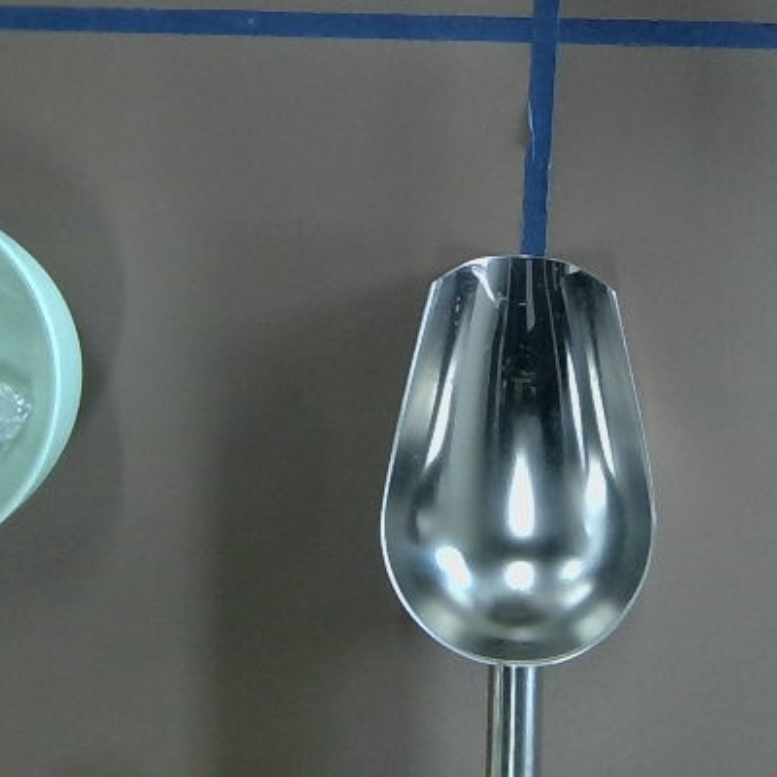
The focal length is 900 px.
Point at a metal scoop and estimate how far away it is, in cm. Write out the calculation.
Location: (517, 509)
Opposite edges: (384, 492), (650, 540)
Size in pixels = √((650 - 384)² + (540 - 492)²) = 270 px
Actual size ≈ 9.9 cm
Distance from the camera = focal length · actual size / size in pixels = 900 · 9.9 / 270 = 33.0 cm
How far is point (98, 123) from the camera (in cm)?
37.0
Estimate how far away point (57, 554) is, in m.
0.377
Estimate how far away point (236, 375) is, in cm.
36.9
